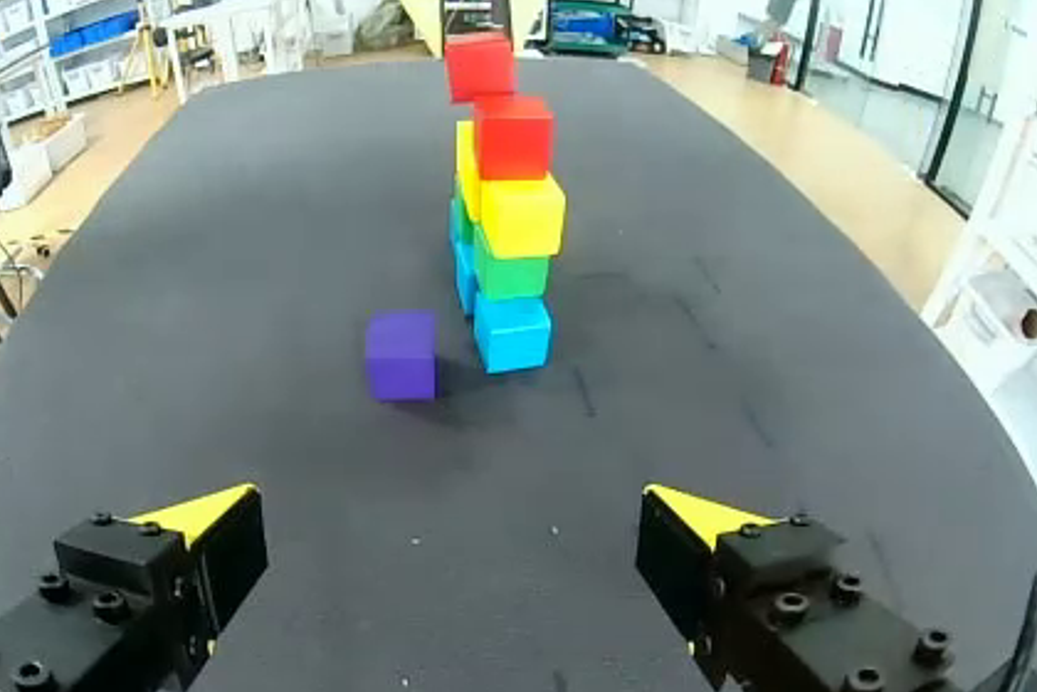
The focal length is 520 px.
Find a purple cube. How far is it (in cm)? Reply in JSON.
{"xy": [401, 354], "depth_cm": 22.5}
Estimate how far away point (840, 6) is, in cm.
300.7
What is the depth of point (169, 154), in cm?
47.7
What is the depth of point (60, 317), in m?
0.283
